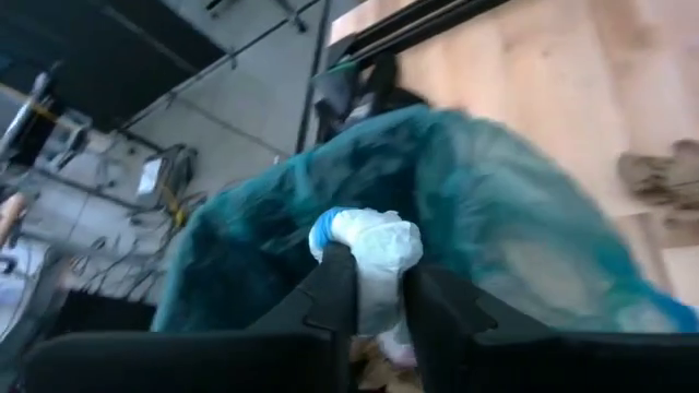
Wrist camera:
The camera is separated from the surface at column 567, row 281 by 0.12m.
A straight line from the surface at column 193, row 158 to the surface at column 494, row 28 would be 2.72m long.
Of the pair the surface at column 494, row 28 and the surface at column 193, row 158, the one farther out is the surface at column 193, row 158.
Along the camera's viewing axis, the surface at column 301, row 248 is 0.24m out.
Between the surface at column 104, row 313 and the surface at column 271, row 119, the one that comes first in depth is the surface at column 104, row 313.
